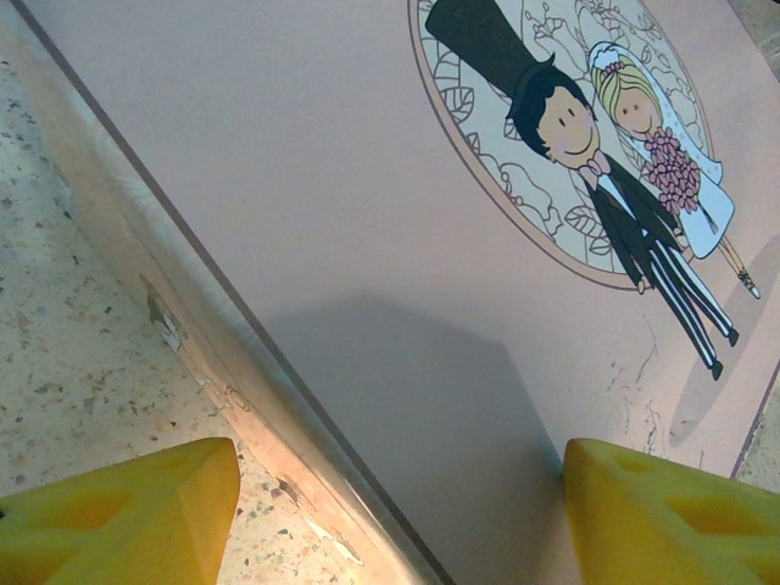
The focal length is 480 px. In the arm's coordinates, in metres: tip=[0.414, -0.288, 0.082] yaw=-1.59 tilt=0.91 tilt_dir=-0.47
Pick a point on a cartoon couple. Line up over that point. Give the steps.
Cartoon couple: at (551, 112)
Going straight down, the gripper lands at: (396, 466)
Error right in the image ≈ 0.036 m
Error up in the image ≈ 0.086 m
Image right, in the arm's axes = (cos(yaw), sin(yaw)) = (cos(-1.59), sin(-1.59)) = (-0.019, -1.000)
Image up, in the arm's axes = (-sin(yaw), cos(yaw)) = (1.000, -0.019)
Move = error right · image right + error up · image up = 0.036 · (-0.019, -1.000) + 0.086 · (1.000, -0.019) = (0.085, -0.038) m
Goal = tip + move = (0.414, -0.288) + (0.085, -0.038) = (0.499, -0.326) m
Length of the move = √(0.085² + (-0.038)²) = 0.093 m
Lined up to begin with (within 0.02 m)? 0.093 ≥ 0.02, so no
